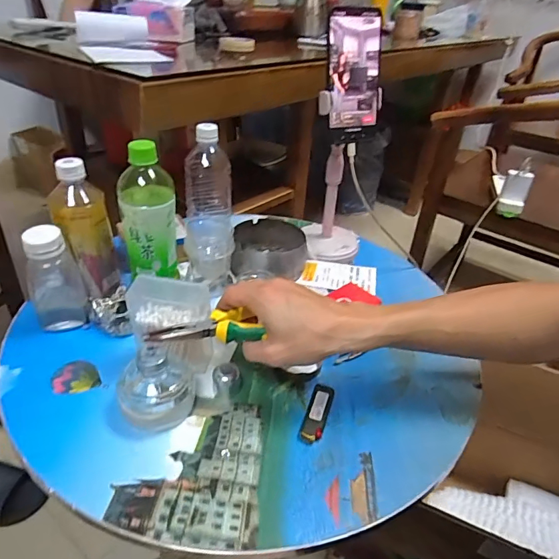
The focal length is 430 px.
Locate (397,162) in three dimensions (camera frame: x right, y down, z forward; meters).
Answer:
(0.549, -0.544, 1.978)

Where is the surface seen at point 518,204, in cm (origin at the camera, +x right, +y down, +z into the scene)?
(55.0, -17.4, 98.9)

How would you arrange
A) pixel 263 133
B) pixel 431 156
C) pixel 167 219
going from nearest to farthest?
pixel 167 219, pixel 263 133, pixel 431 156

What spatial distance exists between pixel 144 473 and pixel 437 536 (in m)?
0.44

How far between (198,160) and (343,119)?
22.9 centimetres

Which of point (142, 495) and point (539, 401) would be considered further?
point (539, 401)

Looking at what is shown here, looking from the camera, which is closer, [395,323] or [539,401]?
[395,323]

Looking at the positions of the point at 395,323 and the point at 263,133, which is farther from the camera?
the point at 263,133

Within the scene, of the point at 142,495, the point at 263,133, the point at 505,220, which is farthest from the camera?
the point at 263,133

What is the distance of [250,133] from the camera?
177.2 centimetres

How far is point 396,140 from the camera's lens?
1.93 meters

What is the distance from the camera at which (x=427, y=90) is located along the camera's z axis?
191.3 centimetres

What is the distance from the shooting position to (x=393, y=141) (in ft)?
6.32

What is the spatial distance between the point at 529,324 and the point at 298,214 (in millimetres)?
873

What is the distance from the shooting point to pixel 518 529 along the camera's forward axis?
742 millimetres

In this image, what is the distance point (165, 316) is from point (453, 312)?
0.948 ft

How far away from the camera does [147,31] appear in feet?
2.81

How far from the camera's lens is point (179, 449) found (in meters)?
0.40

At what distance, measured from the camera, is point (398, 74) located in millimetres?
1257

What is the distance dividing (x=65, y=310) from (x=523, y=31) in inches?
91.12

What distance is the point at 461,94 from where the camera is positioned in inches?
76.26

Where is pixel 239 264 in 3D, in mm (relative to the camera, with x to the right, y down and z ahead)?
(-58, -22, 611)

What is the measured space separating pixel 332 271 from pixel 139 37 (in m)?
0.64
